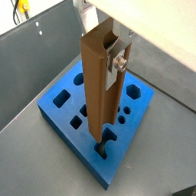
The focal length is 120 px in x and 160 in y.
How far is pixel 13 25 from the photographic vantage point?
14.74 inches

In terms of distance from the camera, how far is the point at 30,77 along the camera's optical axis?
1.147 feet

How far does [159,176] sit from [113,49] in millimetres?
275

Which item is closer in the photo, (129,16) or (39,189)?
(129,16)

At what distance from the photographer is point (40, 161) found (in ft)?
0.934

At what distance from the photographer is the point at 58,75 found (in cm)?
42.6

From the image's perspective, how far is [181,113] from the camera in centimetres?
36.4

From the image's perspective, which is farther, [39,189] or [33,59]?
[33,59]

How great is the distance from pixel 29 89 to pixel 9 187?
19.1cm

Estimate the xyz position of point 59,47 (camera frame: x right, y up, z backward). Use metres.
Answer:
(-0.124, 0.130, -0.406)

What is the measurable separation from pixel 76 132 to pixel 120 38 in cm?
20.3

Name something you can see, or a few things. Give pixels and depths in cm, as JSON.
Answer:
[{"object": "thick blue slab board", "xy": [69, 119], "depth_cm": 28.5}]

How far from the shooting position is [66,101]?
310 mm

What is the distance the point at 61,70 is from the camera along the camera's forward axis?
1.428 feet

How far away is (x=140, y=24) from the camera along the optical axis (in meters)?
0.063

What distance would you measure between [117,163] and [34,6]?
41.6cm

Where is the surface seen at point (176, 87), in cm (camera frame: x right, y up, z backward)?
(25.8, 2.7, -37.8)

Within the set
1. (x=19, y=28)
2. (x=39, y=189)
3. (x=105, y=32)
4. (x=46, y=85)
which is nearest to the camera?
(x=105, y=32)
